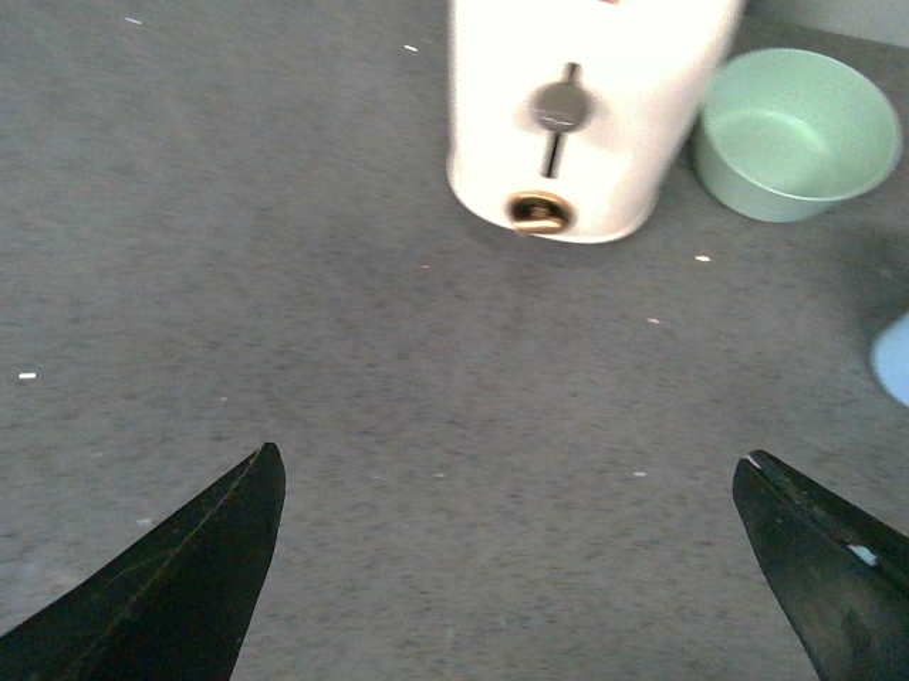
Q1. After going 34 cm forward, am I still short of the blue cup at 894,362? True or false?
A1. False.

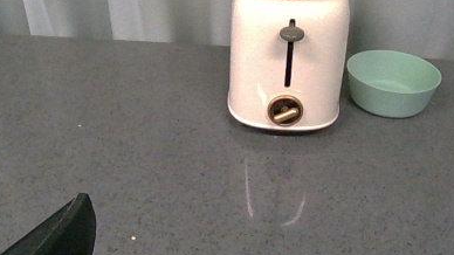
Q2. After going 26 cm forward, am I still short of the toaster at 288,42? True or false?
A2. True.

